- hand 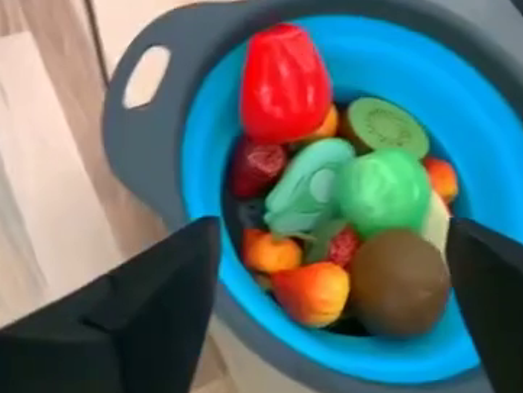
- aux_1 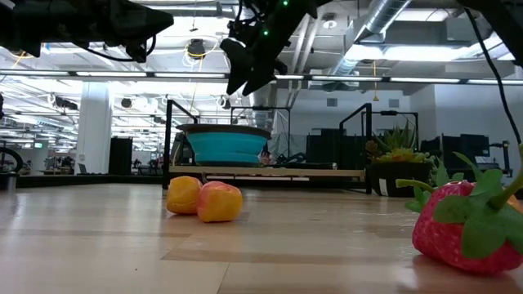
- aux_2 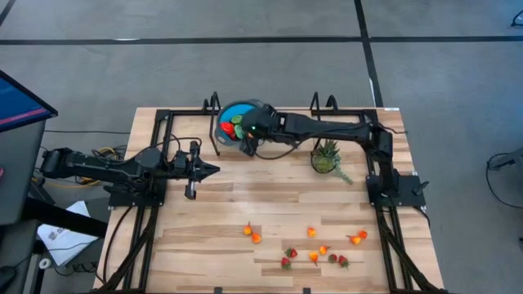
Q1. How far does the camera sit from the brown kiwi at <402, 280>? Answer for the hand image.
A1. Around 207 mm

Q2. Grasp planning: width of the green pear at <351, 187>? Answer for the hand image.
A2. Around 47 mm

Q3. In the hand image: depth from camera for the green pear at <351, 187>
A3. Around 234 mm

